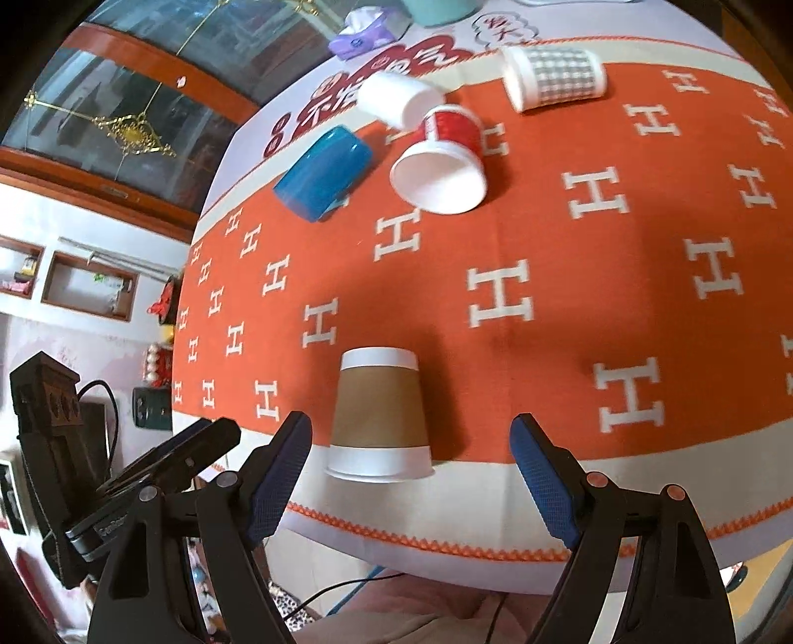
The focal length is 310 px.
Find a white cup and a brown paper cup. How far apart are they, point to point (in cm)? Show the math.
White cup: pixel (396, 99), depth: about 23.4 cm
Brown paper cup: pixel (378, 413), depth: about 18.1 cm
Offset in the image plane: about 28.5 cm
Depth offset = 23.4 - 18.1 = 5.3 cm
Distance = sqrt(offset in the image plane^2 + depth offset^2) = sqrt(28.5^2 + 5.3^2) = 29.0 cm
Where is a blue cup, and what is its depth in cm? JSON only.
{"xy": [322, 173], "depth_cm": 27.1}
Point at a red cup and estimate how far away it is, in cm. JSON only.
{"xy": [443, 158], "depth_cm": 19.1}
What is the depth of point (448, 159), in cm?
19.0
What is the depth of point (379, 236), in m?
0.28
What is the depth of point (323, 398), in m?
0.28
